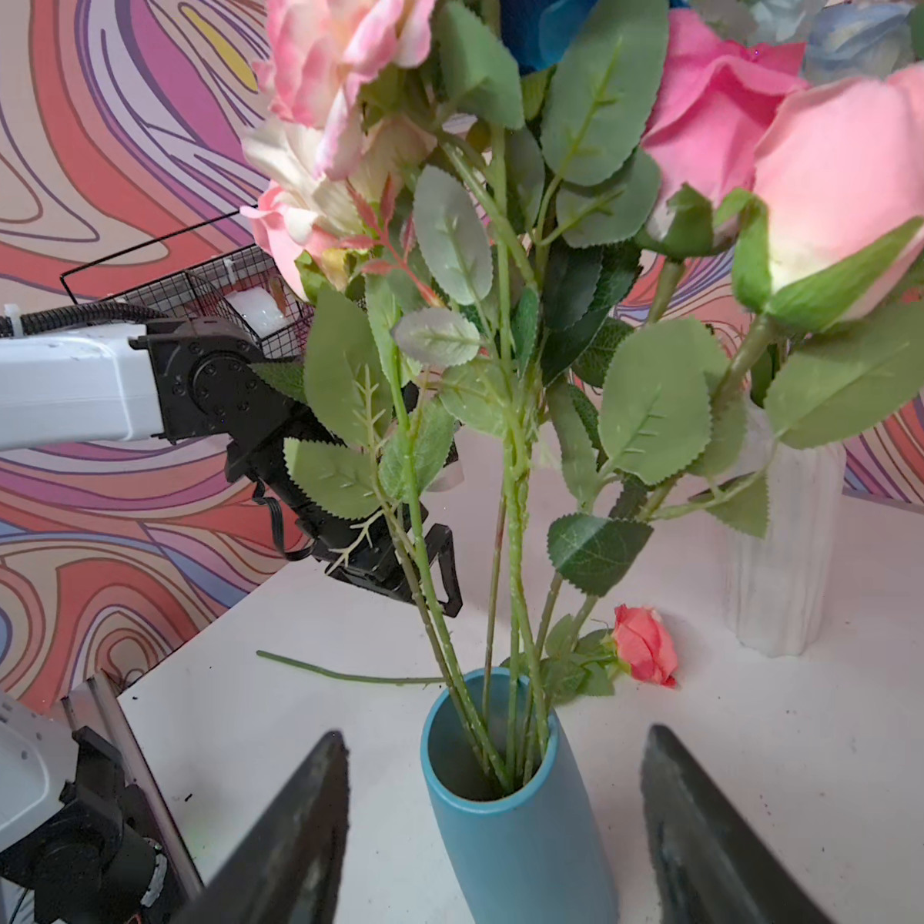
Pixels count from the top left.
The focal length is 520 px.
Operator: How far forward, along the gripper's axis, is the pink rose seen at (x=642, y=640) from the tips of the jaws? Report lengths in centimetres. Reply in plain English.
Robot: Depth-wise, along the approach, the pink rose seen at (x=642, y=640) lies in front of the fingers by 31 centimetres.
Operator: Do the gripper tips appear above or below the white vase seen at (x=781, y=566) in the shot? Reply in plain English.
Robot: The gripper tips appear below the white vase seen at (x=781, y=566) in the shot.
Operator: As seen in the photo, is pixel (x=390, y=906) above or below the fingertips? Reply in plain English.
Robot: In the photo, pixel (x=390, y=906) is below the fingertips.
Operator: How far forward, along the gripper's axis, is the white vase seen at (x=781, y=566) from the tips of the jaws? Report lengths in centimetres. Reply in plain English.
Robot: Depth-wise, along the approach, the white vase seen at (x=781, y=566) lies in front of the fingers by 29 centimetres.
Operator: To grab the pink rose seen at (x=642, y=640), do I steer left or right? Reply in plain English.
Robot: For alignment with the pink rose seen at (x=642, y=640), the direction of travel is right.
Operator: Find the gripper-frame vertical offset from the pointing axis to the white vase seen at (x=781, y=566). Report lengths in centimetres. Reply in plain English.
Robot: The gripper's vertical error to the white vase seen at (x=781, y=566), expressed in its own frame, is 18 centimetres down.
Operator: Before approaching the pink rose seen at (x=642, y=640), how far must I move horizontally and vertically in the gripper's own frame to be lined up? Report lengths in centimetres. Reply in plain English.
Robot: The sideways and vertical offset from the gripper's axis to the pink rose seen at (x=642, y=640) is 14 centimetres right and 28 centimetres down.
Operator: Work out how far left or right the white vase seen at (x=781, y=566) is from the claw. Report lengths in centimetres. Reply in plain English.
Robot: The lateral shift required before the jaws line up with the white vase seen at (x=781, y=566) is 24 centimetres right.
